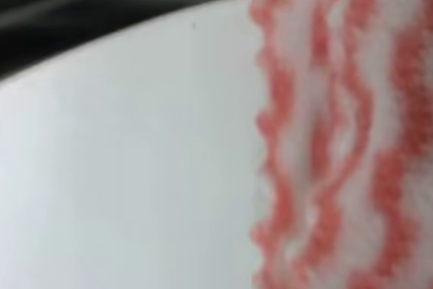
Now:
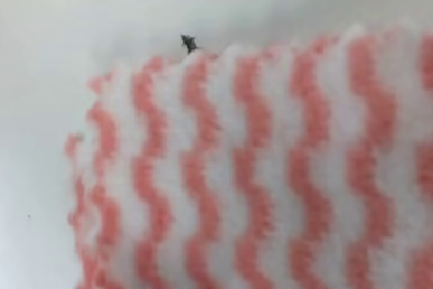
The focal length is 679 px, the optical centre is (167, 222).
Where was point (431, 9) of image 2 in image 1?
out of view
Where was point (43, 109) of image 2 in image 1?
out of view
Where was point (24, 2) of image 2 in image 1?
out of view
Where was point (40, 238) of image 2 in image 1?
[195, 54]
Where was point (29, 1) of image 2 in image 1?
out of view
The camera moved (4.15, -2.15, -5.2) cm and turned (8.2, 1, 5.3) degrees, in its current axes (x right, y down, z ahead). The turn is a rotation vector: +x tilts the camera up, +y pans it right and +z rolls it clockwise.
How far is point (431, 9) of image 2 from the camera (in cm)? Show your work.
Match in image 1: out of view, so can't triangulate
Depth by eye ≈ 15.0 cm
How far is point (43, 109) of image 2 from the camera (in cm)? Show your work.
Match in image 1: out of view, so can't triangulate
Depth by eye ≈ 20.9 cm
